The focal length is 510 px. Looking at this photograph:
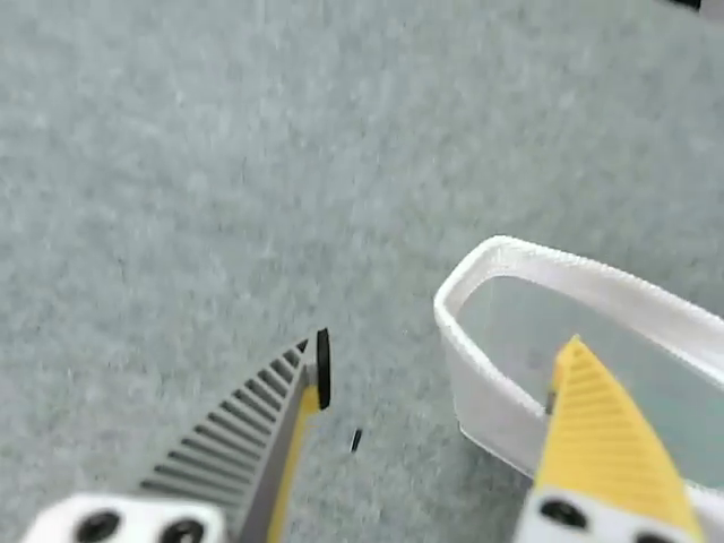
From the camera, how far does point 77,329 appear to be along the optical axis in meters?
0.307

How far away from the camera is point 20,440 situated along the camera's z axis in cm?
29.1

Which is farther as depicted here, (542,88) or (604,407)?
(542,88)

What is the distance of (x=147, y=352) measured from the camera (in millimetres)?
309

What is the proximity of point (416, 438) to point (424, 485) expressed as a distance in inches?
1.10

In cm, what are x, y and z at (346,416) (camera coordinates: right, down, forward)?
(-0.2, 9.4, 31.6)

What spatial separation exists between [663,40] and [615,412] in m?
0.411

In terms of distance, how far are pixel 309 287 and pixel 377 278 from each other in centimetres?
4.5

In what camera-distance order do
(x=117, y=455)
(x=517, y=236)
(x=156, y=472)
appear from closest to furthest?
1. (x=156, y=472)
2. (x=117, y=455)
3. (x=517, y=236)

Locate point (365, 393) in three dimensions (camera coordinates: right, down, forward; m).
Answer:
(0.010, 0.080, 0.320)

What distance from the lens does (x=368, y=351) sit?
0.326 meters

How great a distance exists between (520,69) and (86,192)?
31.0 cm

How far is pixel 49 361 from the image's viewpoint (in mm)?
301

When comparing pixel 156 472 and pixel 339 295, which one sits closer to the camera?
pixel 156 472

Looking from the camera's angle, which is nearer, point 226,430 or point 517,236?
point 226,430

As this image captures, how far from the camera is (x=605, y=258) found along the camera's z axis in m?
0.358

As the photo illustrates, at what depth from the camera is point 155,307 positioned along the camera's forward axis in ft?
1.031

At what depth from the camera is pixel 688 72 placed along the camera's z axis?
1.294ft

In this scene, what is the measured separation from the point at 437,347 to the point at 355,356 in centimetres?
5.3

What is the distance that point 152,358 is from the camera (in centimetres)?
30.9

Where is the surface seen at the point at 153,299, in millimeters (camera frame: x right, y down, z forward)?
(-120, 21, 315)

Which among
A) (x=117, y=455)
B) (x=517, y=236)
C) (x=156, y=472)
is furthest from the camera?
(x=517, y=236)

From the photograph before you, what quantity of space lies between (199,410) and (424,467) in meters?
0.141
